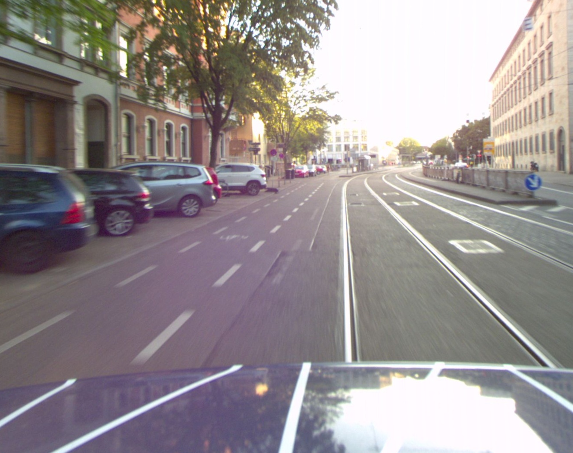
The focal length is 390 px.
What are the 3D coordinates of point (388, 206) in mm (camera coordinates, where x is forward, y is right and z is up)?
(14381, 3815, 770)

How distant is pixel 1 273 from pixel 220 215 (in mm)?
7314

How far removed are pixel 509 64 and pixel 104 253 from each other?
73.6m

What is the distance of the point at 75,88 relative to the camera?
599 inches

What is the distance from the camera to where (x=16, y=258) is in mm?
5903

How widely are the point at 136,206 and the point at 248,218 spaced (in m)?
4.45

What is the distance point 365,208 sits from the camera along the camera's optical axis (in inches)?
553

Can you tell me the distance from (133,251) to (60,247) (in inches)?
86.9

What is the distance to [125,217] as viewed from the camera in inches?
349

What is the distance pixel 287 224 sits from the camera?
1130 centimetres

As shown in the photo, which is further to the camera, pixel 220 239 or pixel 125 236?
pixel 220 239

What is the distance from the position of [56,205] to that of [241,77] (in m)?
9.03

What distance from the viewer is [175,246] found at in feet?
29.4

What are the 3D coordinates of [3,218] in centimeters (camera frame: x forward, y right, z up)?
(579, -396, 16)

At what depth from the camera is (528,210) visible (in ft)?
41.5

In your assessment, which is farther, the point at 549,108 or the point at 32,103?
the point at 549,108

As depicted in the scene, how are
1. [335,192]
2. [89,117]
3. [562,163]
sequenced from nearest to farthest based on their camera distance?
[89,117], [335,192], [562,163]

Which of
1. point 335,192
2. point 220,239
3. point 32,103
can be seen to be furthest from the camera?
point 335,192

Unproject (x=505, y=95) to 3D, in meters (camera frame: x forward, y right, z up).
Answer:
(67.70, 40.60, 23.99)

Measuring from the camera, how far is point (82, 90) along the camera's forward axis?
15781 millimetres

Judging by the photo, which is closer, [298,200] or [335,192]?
[298,200]

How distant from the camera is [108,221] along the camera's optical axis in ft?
28.6

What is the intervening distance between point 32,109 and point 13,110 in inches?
27.7
